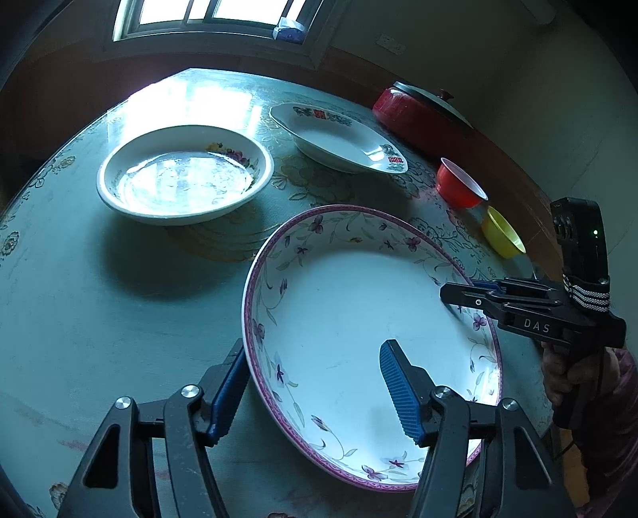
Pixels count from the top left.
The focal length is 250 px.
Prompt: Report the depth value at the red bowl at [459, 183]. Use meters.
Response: 0.34 m from the camera.

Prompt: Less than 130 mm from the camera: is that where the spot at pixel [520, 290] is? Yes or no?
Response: No.

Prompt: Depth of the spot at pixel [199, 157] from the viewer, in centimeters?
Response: Close to 20 cm.

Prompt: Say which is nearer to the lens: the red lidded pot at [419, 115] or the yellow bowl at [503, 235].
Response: The nearer one is the yellow bowl.

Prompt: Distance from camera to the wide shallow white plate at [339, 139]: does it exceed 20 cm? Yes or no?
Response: Yes.

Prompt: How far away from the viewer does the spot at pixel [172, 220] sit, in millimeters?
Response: The depth is 126 mm.

